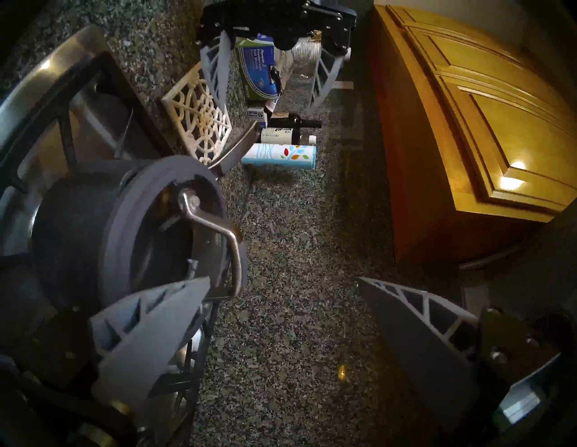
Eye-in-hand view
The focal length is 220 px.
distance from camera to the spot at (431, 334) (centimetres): 6.0
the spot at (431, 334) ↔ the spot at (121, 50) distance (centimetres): 35.1
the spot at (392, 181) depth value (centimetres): 66.0
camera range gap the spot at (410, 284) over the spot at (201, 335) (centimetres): 11.1
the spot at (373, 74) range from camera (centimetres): 99.0
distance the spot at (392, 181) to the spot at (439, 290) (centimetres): 33.8
